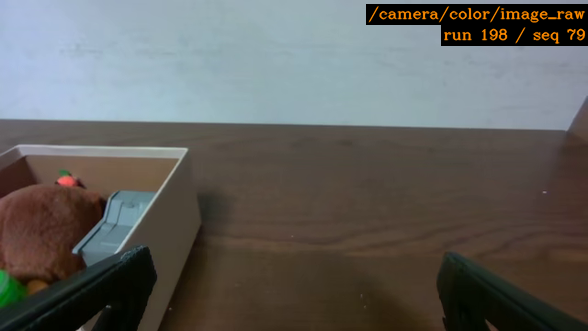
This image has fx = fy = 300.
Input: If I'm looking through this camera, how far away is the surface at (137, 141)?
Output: The depth of the surface at (137, 141) is 54.0 cm.
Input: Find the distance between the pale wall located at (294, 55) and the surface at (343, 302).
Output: A string stretched from the pale wall located at (294, 55) to the surface at (343, 302) would measure 42.0 cm.
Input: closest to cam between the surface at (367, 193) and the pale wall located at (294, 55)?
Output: The surface at (367, 193) and the pale wall located at (294, 55) differ in depth, and the closer of them is the surface at (367, 193).
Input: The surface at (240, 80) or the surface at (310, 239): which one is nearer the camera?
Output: Of the two, the surface at (240, 80) and the surface at (310, 239), the one nearest the camera is the surface at (310, 239).
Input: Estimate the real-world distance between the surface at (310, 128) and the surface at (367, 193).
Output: The surface at (310, 128) and the surface at (367, 193) sit about 22.3 cm from each other.
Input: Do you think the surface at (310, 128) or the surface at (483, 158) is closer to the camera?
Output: Comparing the surface at (310, 128) and the surface at (483, 158), the smaller distance from the camera belongs to the surface at (483, 158).
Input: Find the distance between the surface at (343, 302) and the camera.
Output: Relative to the camera, the surface at (343, 302) sits at a depth of 27.0 cm.
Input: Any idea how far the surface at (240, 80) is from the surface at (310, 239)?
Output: Between the surface at (240, 80) and the surface at (310, 239), the distance is 35.5 cm.
